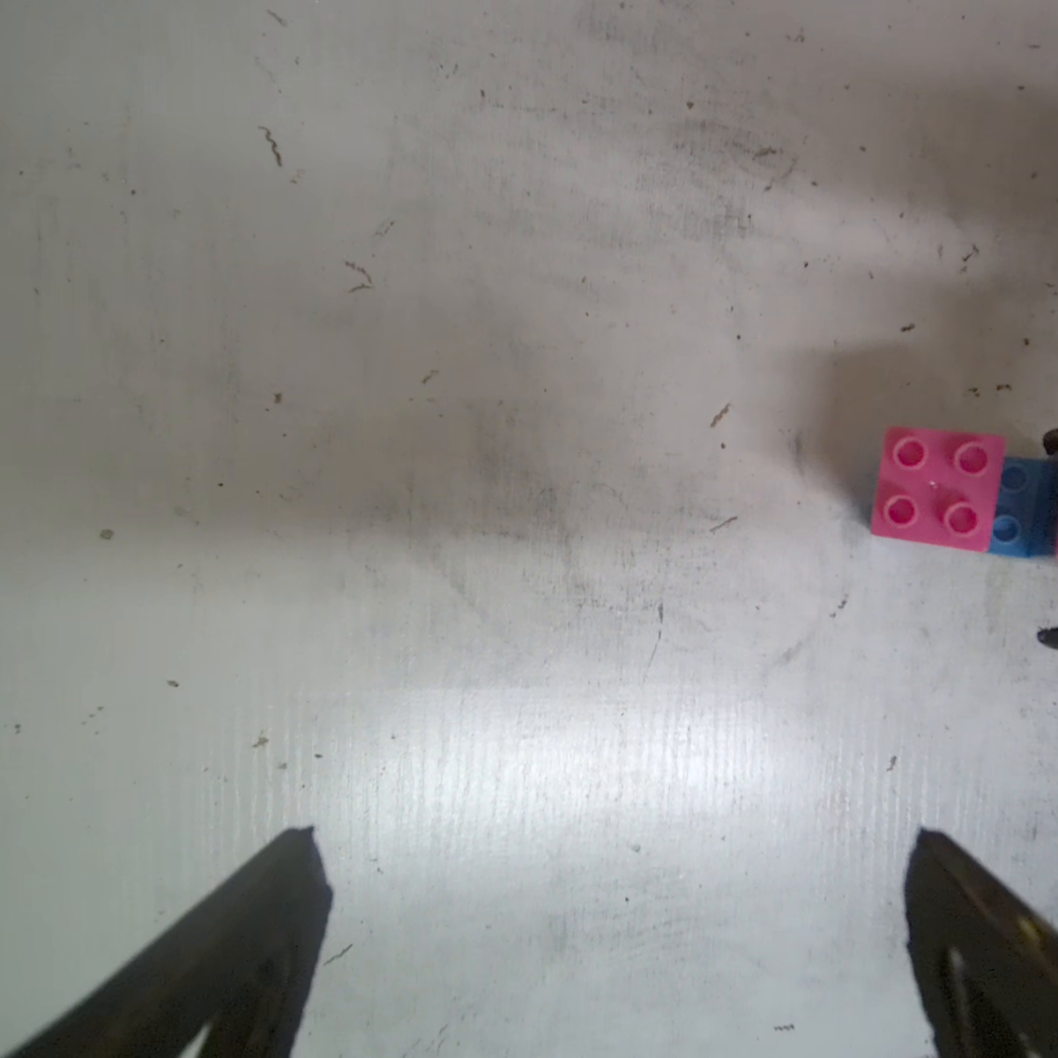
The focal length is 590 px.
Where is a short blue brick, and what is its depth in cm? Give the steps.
Pixel: (1031, 479)
Opposite edges: (1020, 556), (1035, 459)
Size in the image = √((1035 - 1020)² + (556 - 459)²) = 98 px
Actual size ≈ 3.0 cm
Depth = focal length · actual size / size in the image = 590 · 3.0 / 98 = 18.1 cm
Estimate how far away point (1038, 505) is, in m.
0.191
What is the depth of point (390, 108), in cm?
18.5
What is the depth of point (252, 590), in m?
0.184
